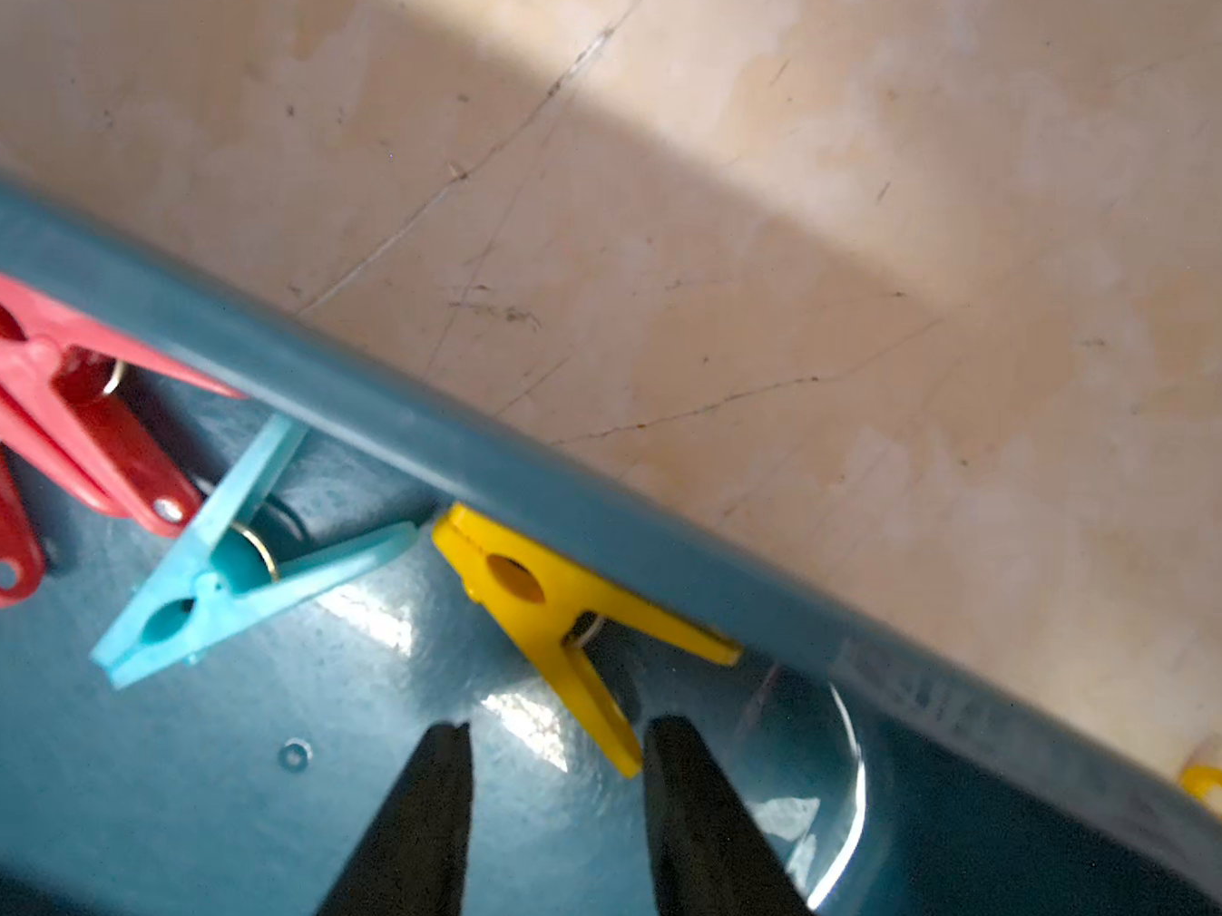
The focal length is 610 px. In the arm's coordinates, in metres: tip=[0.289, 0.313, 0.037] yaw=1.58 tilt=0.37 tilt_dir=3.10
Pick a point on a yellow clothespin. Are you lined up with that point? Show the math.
Yellow clothespin: pixel (561, 613)
Going straight down, the gripper lands at: (548, 690)
Gap right in the picture ≈ 0.002 m
Gap up in the picture ≈ 0.018 m
Picture right, in the arm's axes = (cos(yaw), sin(yaw)) = (cos(1.58), sin(1.58)) = (-0.009, 1.000)
Picture up, in the arm's axes = (-sin(yaw), cos(yaw)) = (-1.000, -0.009)
Move = gap right · picture right + gap up · picture up = 0.002 · (-0.009, 1.000) + 0.018 · (-1.000, -0.009) = (-0.018, 0.002) m
Goal = tip + move = (0.289, 0.313) + (-0.018, 0.002) = (0.271, 0.315) m
Length of the move = √((-0.018)² + 0.002²) = 0.018 m
Lined up (within 0.02 m)? 0.018 < 0.02, so yes
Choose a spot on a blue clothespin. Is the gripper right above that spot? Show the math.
Blue clothespin: pixel (230, 565)
Going straight down, the gripper lands at: (548, 690)
Gap right in the picture ≈ -0.056 m
Gap up in the picture ≈ 0.026 m
Picture right, in the arm's axes = (cos(yaw), sin(yaw)) = (cos(1.58), sin(1.58)) = (-0.009, 1.000)
Picture up, in the arm's axes = (-sin(yaw), cos(yaw)) = (-1.000, -0.009)
Move = gap right · picture right + gap up · picture up = -0.056 · (-0.009, 1.000) + 0.026 · (-1.000, -0.009) = (-0.025, -0.056) m
Goal = tip + move = (0.289, 0.313) + (-0.025, -0.056) = (0.264, 0.257) m
Length of the move = √((-0.025)² + (-0.056)²) = 0.061 m
Lined up (within 0.02 m)? 0.061 ≥ 0.02, so no
